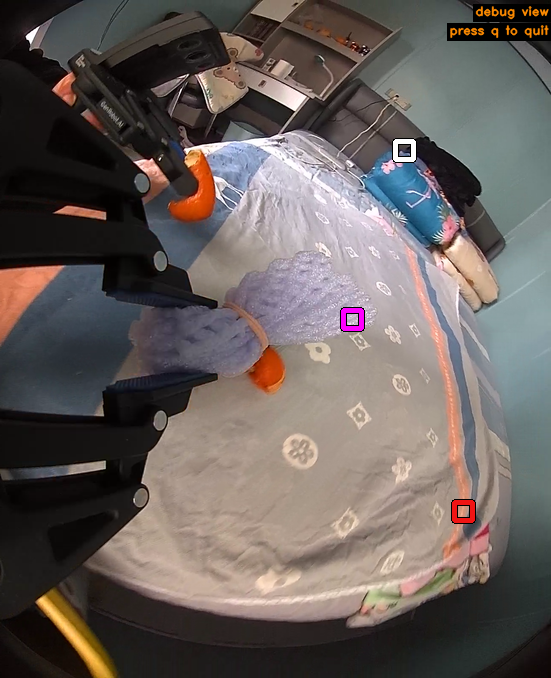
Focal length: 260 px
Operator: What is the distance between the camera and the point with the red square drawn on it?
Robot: About 0.339 metres.
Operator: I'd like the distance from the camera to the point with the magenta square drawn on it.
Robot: About 0.131 metres.
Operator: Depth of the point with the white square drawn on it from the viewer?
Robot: About 1.258 metres.
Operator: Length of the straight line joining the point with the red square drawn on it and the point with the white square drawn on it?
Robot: About 1.952 metres.
